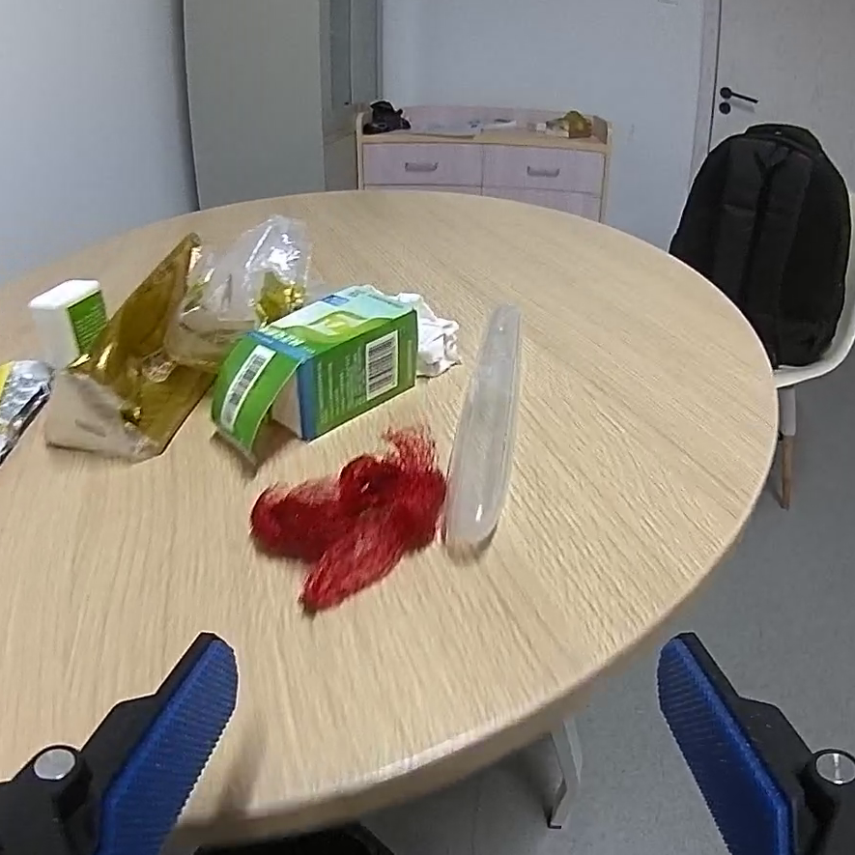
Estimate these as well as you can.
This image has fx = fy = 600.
- Which side edge, left or right, could the black backpack at (767,212) reach only after the longer sideways trip?
1. right
2. left
- 2.
- If the camera pans right, does the black backpack at (767,212) leave the frame later or earlier than whatever is at the centre right now?
1. later
2. earlier
- 1.
